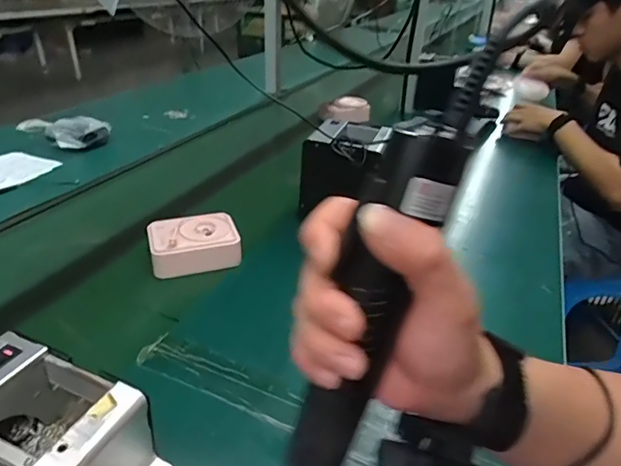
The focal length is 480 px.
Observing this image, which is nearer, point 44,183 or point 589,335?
point 44,183

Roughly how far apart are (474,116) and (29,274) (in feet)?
3.54

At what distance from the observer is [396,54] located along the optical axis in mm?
1439

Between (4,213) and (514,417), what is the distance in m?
0.84

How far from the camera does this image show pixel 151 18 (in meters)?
2.15

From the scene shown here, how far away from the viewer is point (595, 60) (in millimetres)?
1203

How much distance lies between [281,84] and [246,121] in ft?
0.85

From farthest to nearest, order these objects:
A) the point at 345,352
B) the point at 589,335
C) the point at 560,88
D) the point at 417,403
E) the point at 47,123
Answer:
the point at 589,335 → the point at 560,88 → the point at 47,123 → the point at 417,403 → the point at 345,352

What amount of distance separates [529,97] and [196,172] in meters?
0.95

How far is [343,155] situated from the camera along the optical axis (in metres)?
0.73

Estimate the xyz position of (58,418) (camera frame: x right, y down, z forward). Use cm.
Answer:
(-18.6, 13.7, 35.7)

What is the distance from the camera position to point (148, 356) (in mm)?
537

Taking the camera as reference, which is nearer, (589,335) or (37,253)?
(37,253)

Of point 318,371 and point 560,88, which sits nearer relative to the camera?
point 318,371

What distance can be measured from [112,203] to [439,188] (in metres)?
0.81

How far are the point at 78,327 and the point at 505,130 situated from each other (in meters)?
1.14

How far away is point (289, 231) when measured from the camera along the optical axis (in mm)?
816

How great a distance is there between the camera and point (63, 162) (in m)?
1.00

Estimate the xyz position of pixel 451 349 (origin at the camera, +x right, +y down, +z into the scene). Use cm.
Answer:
(6.3, 5.2, 21.3)

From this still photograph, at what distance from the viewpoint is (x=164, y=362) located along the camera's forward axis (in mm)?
528

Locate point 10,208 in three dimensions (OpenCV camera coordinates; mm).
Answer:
(-509, -41, 821)

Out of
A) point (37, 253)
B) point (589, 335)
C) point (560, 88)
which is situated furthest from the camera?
point (589, 335)

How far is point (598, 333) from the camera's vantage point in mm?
1611
